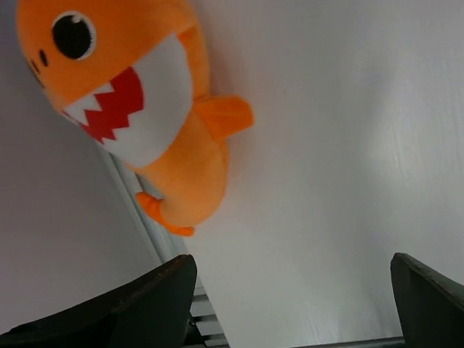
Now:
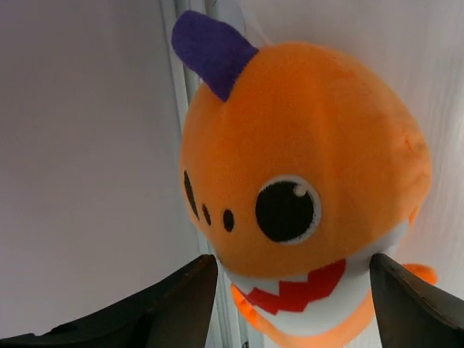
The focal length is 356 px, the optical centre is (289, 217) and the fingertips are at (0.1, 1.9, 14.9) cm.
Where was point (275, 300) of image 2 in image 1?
[103, 117]
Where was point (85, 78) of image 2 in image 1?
out of view
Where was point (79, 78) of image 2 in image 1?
out of view
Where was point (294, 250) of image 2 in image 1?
[89, 63]
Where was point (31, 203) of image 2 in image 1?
out of view
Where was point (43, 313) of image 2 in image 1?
out of view
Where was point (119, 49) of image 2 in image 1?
out of view
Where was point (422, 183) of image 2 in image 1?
[179, 3]
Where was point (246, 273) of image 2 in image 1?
[74, 100]
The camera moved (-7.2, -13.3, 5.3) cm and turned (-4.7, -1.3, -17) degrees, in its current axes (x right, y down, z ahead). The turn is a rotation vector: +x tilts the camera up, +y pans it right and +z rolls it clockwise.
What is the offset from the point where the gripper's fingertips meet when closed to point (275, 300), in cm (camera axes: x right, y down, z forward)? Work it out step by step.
Same point in image 1: (103, 117)
Lens distortion: small
Without the rotation = (103, 117) rotated by (4.7, 1.3, 17) degrees = (149, 36)
Parallax in y = 36 - 300 = -264 px
Pixels from centre = 36 - 217 = -181 px
Depth = (focal length * move down - pixels from centre * move ahead) / parallax = (356 * (-13.3) - (-181) * 5.3) / (-264) = (-4734.8 - (-959.3)) / (-264) = -3775.5 / (-264) = 14.3 cm
Right of the camera = (x - centre x) * depth / focal length = (275 - 289) * 14.3 / 356 = -0.6 cm
Down from the camera = (y - centre y) * depth / focal length = (300 - 217) * 14.3 / 356 = 3.3 cm
From the fingertips = (right, down, depth) - fingertips = (-0.6, 3.3, 14.3) - (0.1, 1.9, 14.9) = (-0.7, 1.4, -0.6) cm
Between the fingers? yes
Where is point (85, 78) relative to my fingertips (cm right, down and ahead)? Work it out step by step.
Same point in image 1: out of view, so can't triangulate
Estimated depth: about 19.1 cm
Right of the camera: about -11.1 cm
Down from the camera: about -7.6 cm
From the fingertips = (right, down, depth) - fingertips = (-11.1, -7.6, 19.1) - (0.1, 1.9, 14.9) = (-11.2, -9.5, 4.2) cm
Between the fingers? no
